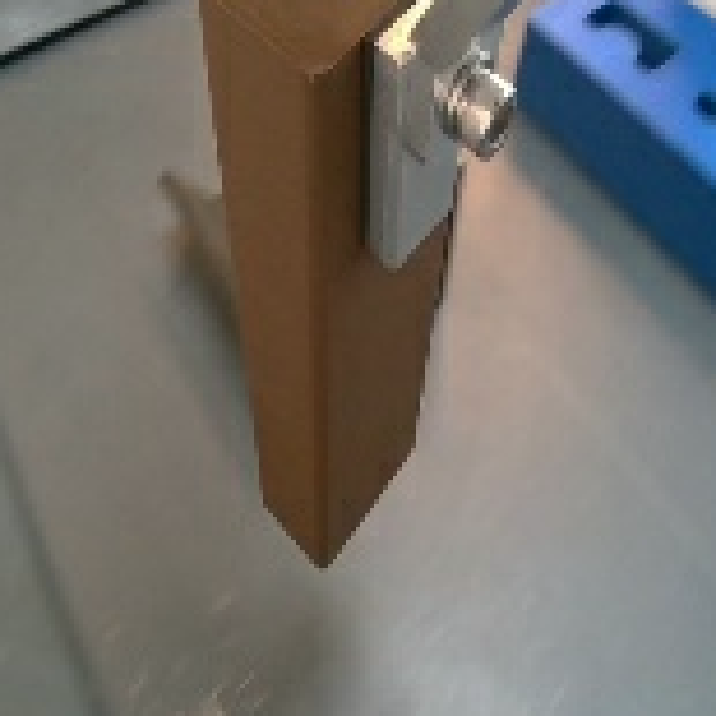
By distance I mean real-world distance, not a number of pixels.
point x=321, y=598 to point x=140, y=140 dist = 25.4 cm
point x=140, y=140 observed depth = 44.7 cm
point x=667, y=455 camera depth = 35.9 cm
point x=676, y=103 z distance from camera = 40.3 cm
